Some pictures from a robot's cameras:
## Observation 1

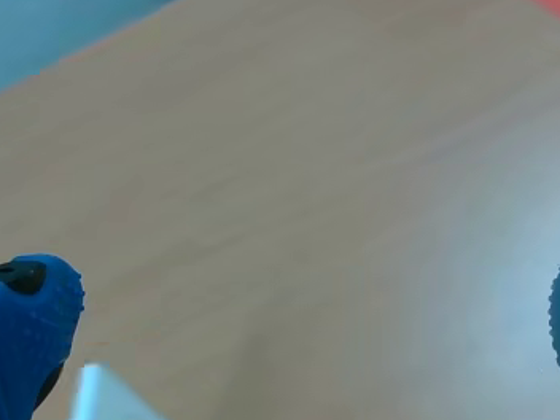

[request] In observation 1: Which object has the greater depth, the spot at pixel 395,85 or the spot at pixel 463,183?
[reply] Of the spot at pixel 395,85 and the spot at pixel 463,183, the more remote from the camera is the spot at pixel 395,85.
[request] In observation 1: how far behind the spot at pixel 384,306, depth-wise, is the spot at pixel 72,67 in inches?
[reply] The distance from the camera to the spot at pixel 72,67 minus the distance to the spot at pixel 384,306 comes out to 8.3 in.
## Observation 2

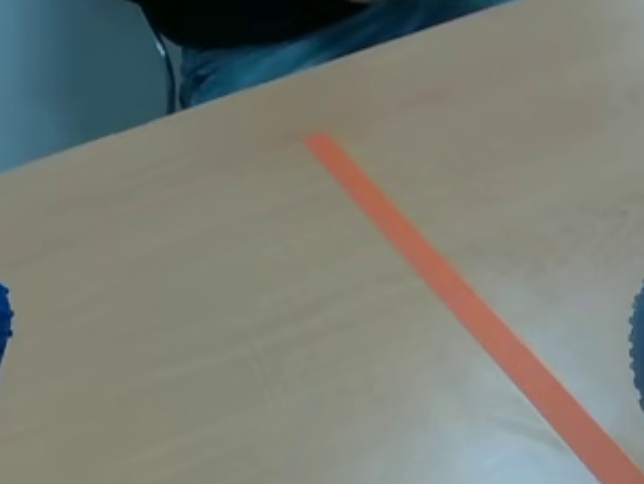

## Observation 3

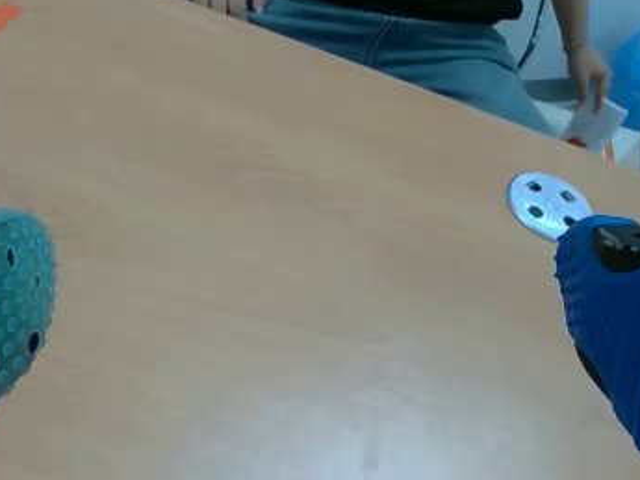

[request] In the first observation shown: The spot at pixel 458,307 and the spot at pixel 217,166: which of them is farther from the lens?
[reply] Measured from the camera, the farther of the spot at pixel 458,307 and the spot at pixel 217,166 is the spot at pixel 217,166.
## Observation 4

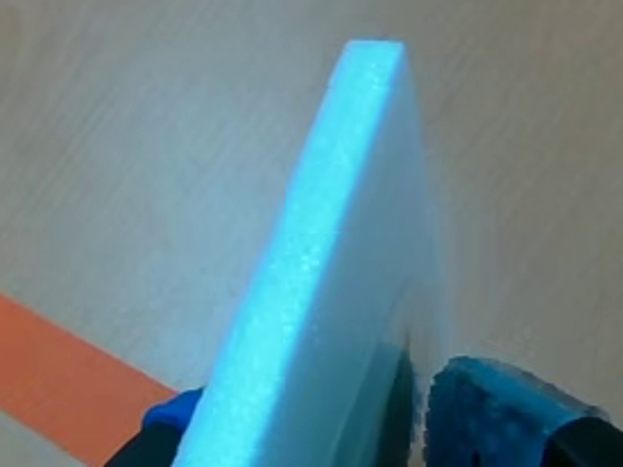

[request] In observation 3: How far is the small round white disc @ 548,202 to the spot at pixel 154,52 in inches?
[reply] The distance separating the small round white disc @ 548,202 and the spot at pixel 154,52 is roughly 13.4 in.
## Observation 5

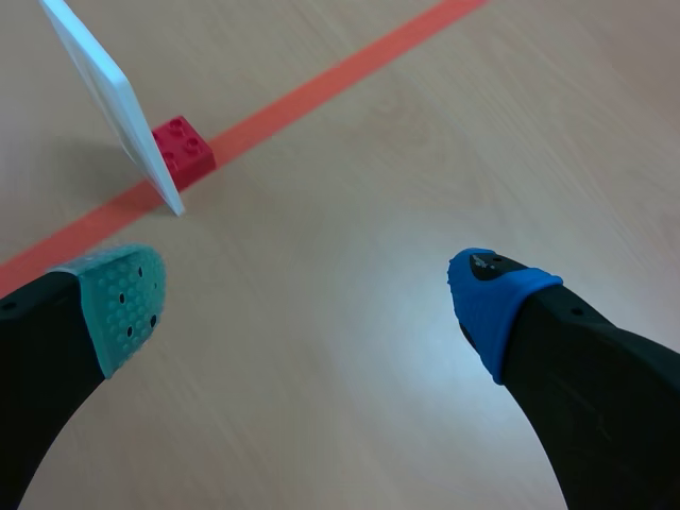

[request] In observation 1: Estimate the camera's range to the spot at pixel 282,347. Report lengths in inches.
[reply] The estimated depth of the spot at pixel 282,347 from the camera is 11.8 in.
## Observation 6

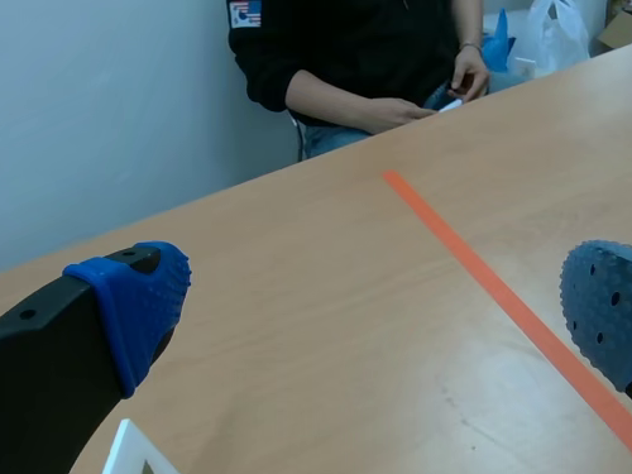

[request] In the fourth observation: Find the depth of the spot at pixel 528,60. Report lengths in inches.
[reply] The spot at pixel 528,60 is at a depth of 7.7 in.
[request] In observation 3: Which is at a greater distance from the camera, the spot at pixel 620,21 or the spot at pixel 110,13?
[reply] When the spot at pixel 620,21 and the spot at pixel 110,13 are compared by camera distance, the farther is the spot at pixel 620,21.
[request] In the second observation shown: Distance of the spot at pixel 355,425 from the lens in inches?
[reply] The distance between the lens and the spot at pixel 355,425 is 16.7 in.
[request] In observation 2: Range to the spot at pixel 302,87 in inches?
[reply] The spot at pixel 302,87 sits 26.6 in from the camera.
